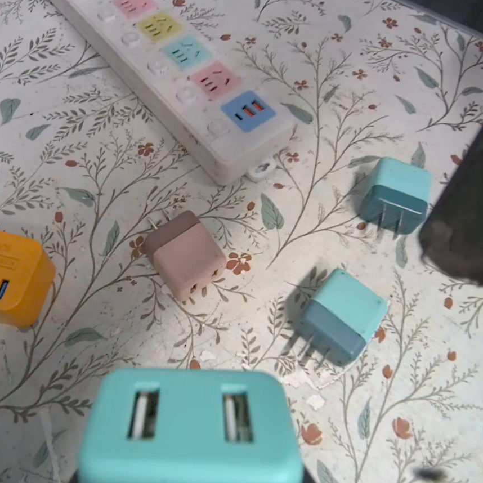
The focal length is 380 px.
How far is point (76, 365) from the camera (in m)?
0.248
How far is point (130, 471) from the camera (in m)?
0.065
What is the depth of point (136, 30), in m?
0.352
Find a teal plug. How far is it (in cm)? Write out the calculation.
Location: (189, 455)
Endpoints: (79, 480), (301, 480)
Size in pixels = 301 - 79 = 222 px
Physical size ≈ 3.9 cm
Distance from the camera = focal length × physical size / size in pixels = 380 × 3.9 / 222 = 6.7 cm
